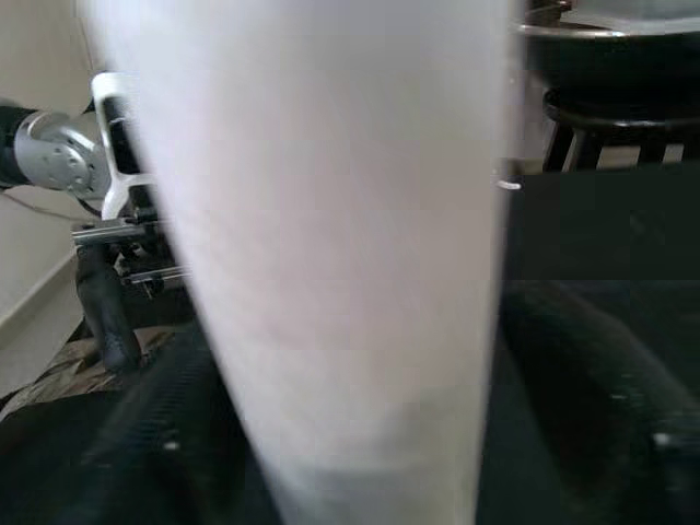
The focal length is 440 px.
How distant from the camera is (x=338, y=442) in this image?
0.062m

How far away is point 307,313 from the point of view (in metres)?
0.055

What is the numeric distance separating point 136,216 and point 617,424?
0.224 m

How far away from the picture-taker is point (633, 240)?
353 millimetres

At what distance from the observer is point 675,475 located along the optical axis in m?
0.054

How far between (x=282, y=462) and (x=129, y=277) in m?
0.202

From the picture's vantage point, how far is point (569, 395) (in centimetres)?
6.7

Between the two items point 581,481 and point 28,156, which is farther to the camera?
point 28,156

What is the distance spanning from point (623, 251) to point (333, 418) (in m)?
0.355

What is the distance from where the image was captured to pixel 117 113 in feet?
0.717

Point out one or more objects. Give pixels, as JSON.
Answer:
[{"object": "leg", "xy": [328, 252]}]

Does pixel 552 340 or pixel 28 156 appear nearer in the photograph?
pixel 552 340

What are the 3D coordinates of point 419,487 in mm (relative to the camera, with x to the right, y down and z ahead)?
(11, 36, 68)

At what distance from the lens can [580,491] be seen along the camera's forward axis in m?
0.063

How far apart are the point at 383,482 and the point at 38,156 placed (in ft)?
1.186

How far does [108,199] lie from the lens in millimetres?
233

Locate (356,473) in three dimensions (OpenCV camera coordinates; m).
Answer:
(0.001, 0.031, 0.064)

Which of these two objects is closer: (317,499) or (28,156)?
(317,499)
